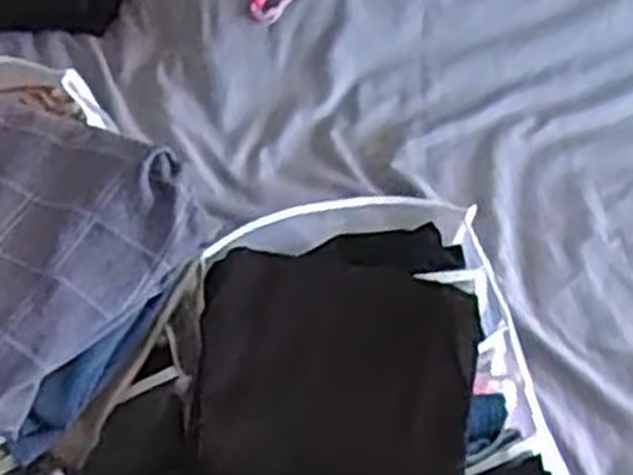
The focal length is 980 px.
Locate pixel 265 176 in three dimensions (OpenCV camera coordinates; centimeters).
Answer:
(-5.9, -7.0, 112.1)

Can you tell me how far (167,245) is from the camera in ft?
2.38

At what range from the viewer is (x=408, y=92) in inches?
46.94

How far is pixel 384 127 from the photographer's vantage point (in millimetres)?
1180

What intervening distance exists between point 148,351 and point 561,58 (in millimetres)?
694

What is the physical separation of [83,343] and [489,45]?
2.324ft

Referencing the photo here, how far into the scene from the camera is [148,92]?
1184 mm

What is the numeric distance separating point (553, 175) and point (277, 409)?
1.837 feet

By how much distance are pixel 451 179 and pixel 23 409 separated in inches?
24.57

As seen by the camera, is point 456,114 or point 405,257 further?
point 456,114

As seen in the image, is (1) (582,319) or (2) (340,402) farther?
(1) (582,319)

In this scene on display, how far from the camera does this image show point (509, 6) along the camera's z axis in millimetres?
1216

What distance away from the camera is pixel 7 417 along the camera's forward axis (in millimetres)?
660

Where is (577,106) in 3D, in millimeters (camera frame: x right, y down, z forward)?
(315, -160, 1211)

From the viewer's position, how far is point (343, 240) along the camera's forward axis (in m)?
0.88

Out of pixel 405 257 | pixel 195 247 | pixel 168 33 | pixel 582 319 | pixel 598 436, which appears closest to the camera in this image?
pixel 195 247

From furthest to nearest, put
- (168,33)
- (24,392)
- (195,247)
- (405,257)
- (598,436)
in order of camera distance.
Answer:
(168,33)
(598,436)
(405,257)
(195,247)
(24,392)

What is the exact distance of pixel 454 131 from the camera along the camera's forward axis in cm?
117.2

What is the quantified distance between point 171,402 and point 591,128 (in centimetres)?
65.3

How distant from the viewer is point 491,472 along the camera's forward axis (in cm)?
75.5

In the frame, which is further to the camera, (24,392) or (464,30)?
(464,30)

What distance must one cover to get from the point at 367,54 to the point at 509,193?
0.24m

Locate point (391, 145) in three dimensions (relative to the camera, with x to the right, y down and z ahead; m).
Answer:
(0.086, -0.107, 1.147)
